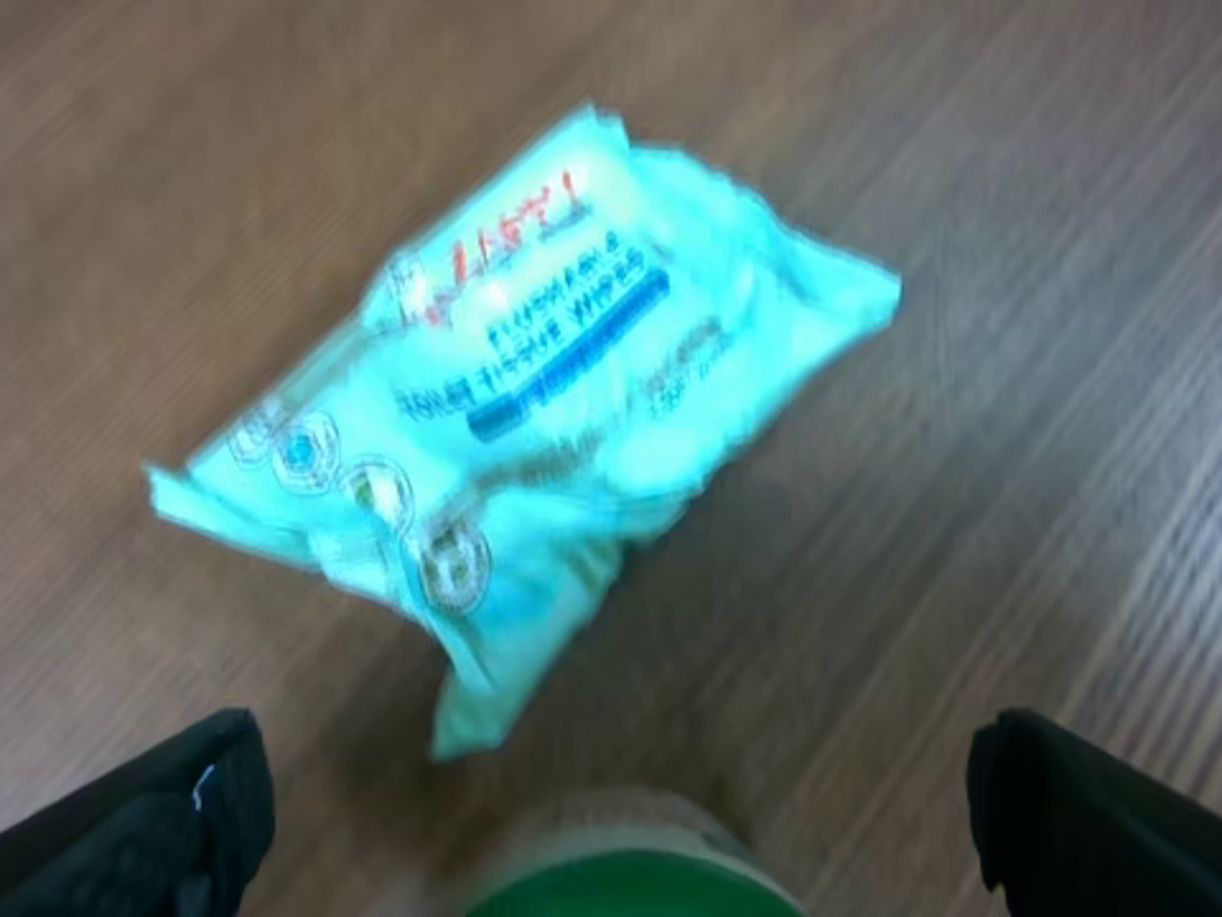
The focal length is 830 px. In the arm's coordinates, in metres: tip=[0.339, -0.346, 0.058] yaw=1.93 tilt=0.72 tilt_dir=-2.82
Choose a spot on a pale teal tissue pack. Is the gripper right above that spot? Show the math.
Pale teal tissue pack: pixel (515, 383)
Spot straight below the gripper: (612, 724)
Offset right in the image ≈ -0.018 m
Offset up in the image ≈ 0.059 m
Image right, in the arm's axes = (cos(yaw), sin(yaw)) = (cos(1.93), sin(1.93)) = (-0.352, 0.936)
Image up, in the arm's axes = (-sin(yaw), cos(yaw)) = (-0.936, -0.352)
Move = offset right × image right + offset up × image up = -0.018 × (-0.352, 0.936) + 0.059 × (-0.936, -0.352) = (-0.049, -0.038) m
Goal = tip + move = (0.339, -0.346) + (-0.049, -0.038) = (0.290, -0.384) m
Length of the move = √((-0.049)² + (-0.038)²) = 0.062 m
Lined up (within 0.02 m)? 0.062 ≥ 0.02, so no
